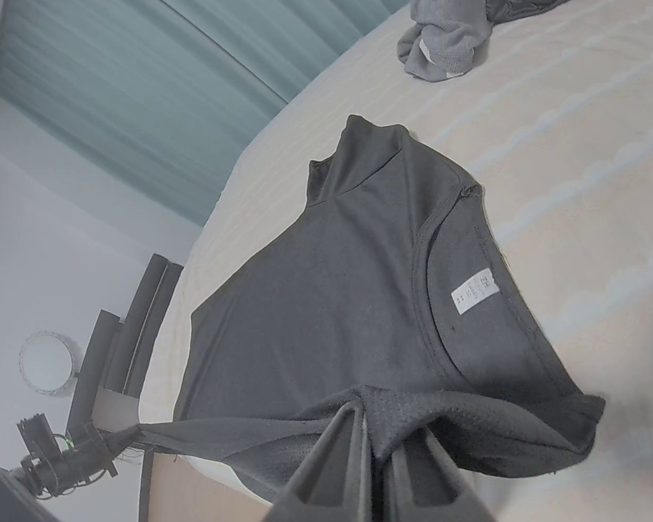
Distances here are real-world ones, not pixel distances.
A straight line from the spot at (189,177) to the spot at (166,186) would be 294 millimeters long.
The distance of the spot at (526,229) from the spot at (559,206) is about 28 millimeters.
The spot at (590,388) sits 87 millimeters from the camera.
